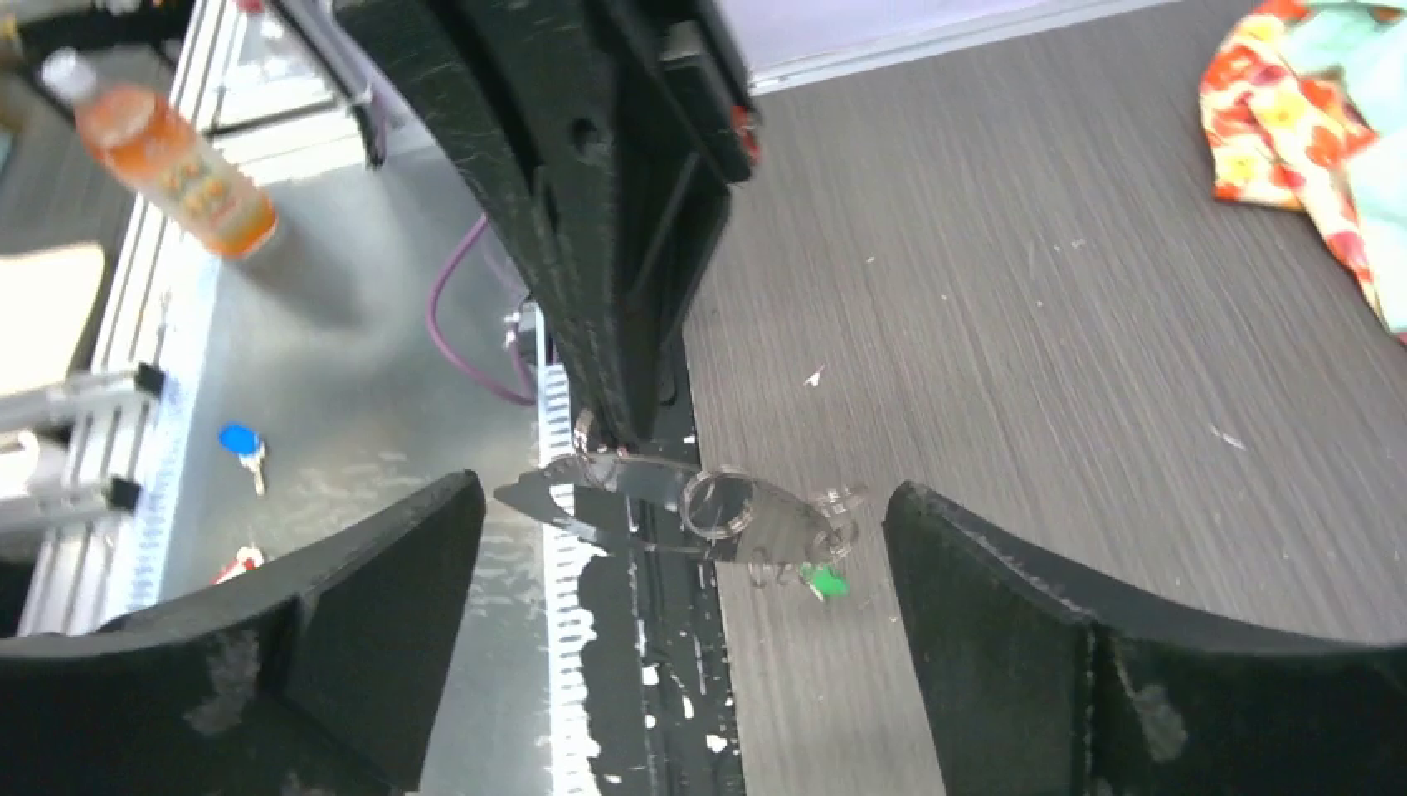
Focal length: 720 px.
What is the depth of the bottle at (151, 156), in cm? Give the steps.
Physical span ≈ 7.3 cm
Edge pixels: (126, 183), (184, 122)
Span in the image = √((184 − 126)² + (183 − 122)²) = 84 px
Depth = focal length × physical span / span in the image = 720 × 7.3 / 84 = 62.6 cm
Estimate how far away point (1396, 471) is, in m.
0.474
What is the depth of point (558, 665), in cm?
51.2
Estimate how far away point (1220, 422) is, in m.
0.506
